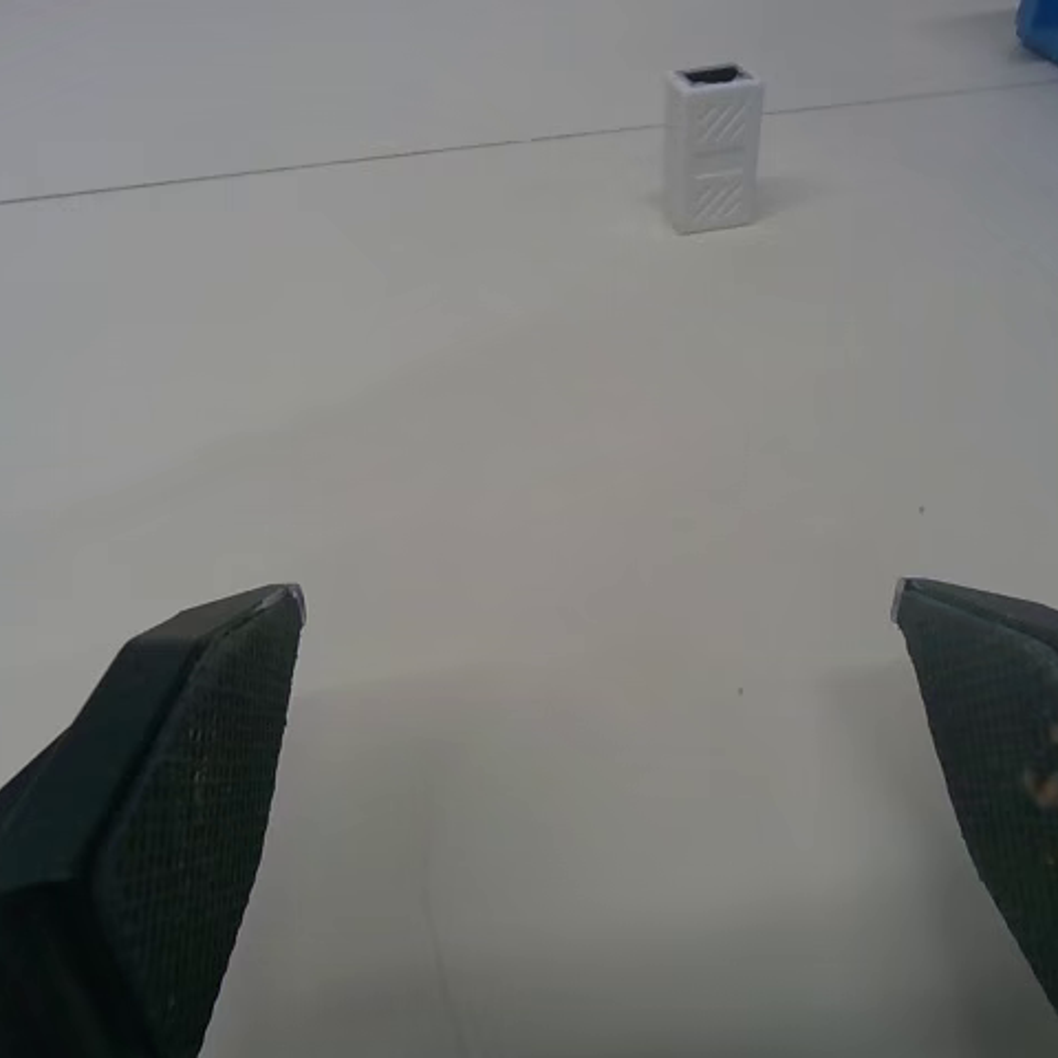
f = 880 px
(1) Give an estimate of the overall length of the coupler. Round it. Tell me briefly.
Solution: About 4 centimeters.
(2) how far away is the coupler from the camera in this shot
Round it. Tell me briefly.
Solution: Its depth is about 21 centimeters.
